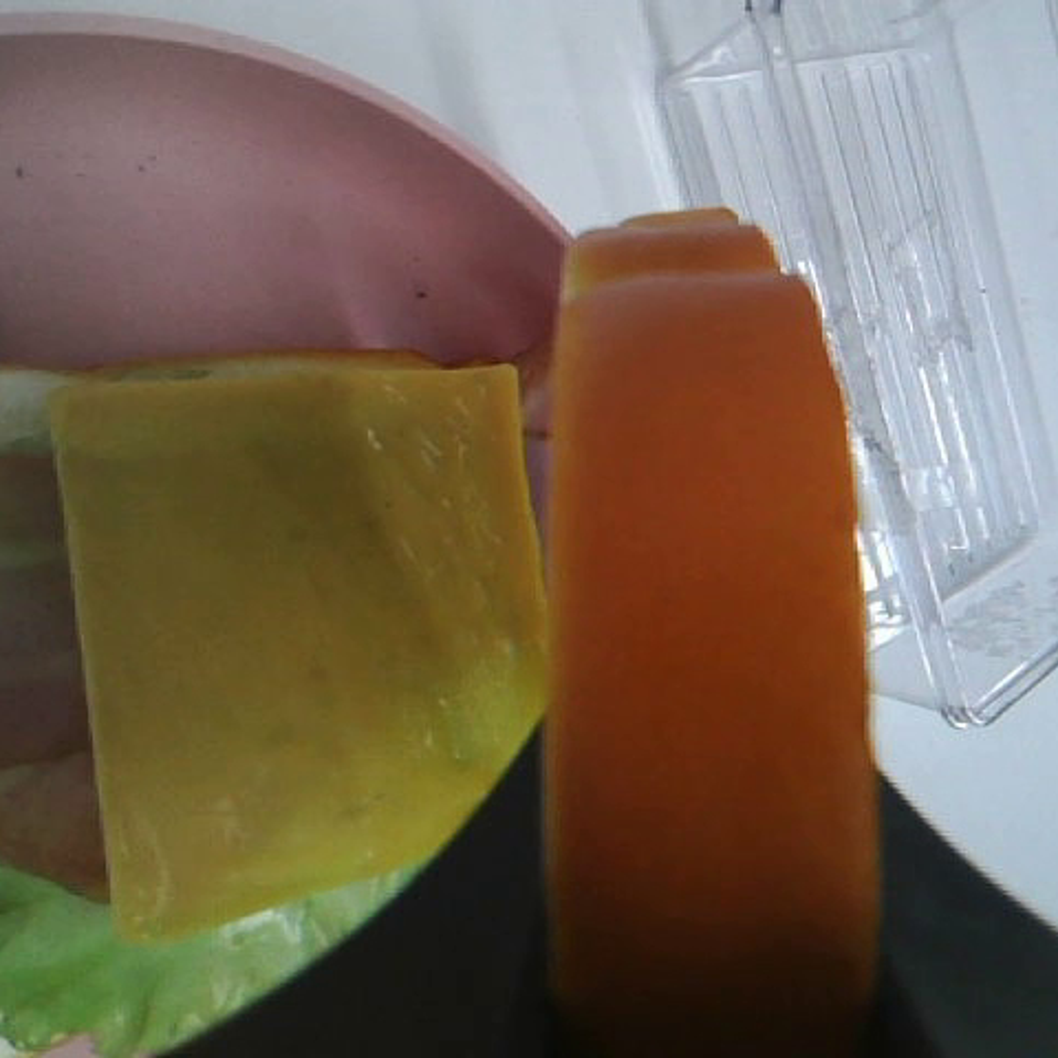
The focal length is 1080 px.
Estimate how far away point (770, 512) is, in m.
0.066
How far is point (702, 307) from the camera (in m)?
0.072
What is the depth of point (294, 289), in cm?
21.6
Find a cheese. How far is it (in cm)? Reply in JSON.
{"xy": [305, 549], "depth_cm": 18.5}
